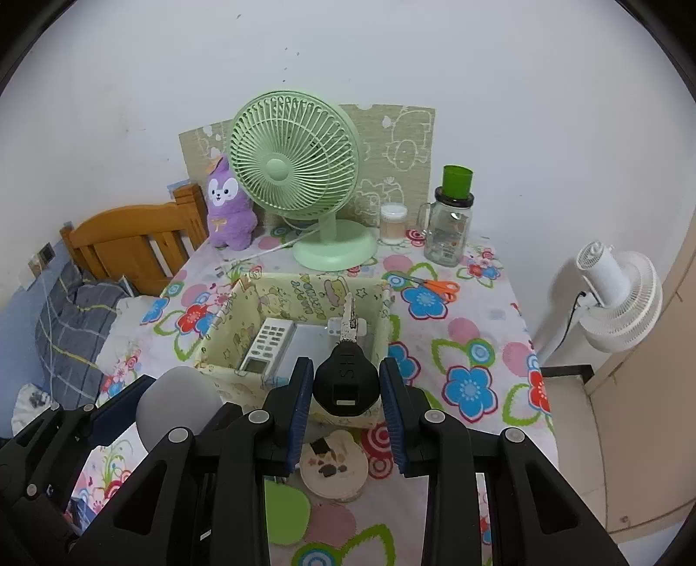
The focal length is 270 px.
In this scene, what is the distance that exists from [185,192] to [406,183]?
0.551 m

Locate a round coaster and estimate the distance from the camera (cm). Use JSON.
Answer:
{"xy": [332, 468], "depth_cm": 25.1}

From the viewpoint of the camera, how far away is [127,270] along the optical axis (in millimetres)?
808

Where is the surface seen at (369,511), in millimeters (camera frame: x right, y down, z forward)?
(25, 228, 219)

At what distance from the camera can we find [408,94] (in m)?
0.408

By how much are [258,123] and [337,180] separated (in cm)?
14.1

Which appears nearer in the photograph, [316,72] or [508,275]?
[316,72]

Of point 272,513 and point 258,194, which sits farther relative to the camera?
point 258,194

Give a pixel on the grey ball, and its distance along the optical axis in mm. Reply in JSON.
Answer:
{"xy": [178, 405], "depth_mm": 104}

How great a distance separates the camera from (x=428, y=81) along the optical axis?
379 mm

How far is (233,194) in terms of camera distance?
51.9cm

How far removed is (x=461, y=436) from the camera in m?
0.068

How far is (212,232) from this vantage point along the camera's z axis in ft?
1.859

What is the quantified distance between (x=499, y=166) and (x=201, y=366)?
0.656m

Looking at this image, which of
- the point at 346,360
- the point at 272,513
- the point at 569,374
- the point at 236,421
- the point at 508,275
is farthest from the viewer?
the point at 569,374

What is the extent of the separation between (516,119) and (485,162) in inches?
5.20

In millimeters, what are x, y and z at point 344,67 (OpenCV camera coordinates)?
(-3, -452, 382)

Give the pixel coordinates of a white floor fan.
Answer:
(617, 296)

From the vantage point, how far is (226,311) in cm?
31.1

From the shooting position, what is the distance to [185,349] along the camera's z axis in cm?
38.6
